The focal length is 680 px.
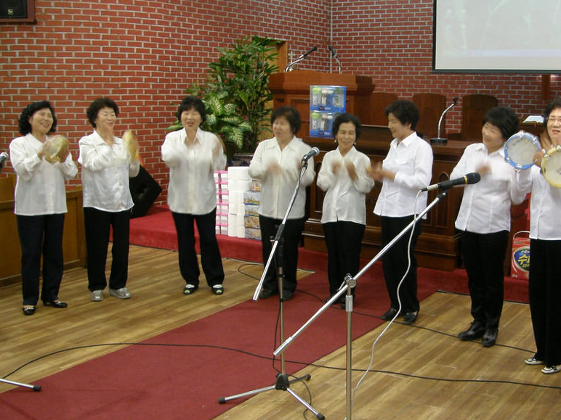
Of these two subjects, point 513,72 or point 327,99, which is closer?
point 327,99

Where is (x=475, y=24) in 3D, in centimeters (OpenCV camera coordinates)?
(260, -248, 886)

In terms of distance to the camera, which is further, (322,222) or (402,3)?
(402,3)

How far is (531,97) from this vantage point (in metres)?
9.89

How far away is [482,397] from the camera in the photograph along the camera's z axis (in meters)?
3.69

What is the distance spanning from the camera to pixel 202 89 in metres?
8.68

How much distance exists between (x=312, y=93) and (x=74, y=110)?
2.98 meters

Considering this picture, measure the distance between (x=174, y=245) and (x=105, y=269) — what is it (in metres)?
1.62

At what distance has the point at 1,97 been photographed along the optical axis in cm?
814

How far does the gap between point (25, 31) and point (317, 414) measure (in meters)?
6.26

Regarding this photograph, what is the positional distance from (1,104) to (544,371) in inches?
267

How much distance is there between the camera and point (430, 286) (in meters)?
5.76

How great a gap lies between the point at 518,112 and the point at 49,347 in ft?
25.8

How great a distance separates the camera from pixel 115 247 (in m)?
5.58

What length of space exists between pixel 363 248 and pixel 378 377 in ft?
7.87

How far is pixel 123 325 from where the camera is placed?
4.98 metres

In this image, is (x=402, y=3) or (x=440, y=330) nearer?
(x=440, y=330)

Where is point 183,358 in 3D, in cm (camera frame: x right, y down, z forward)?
(-61, 93, 433)

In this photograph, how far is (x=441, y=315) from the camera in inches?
200

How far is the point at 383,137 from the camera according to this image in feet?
20.9

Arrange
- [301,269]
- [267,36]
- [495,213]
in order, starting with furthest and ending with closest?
[267,36]
[301,269]
[495,213]

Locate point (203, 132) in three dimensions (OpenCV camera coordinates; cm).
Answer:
(-63, -64, 557)

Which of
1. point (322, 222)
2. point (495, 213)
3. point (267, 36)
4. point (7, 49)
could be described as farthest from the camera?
point (267, 36)
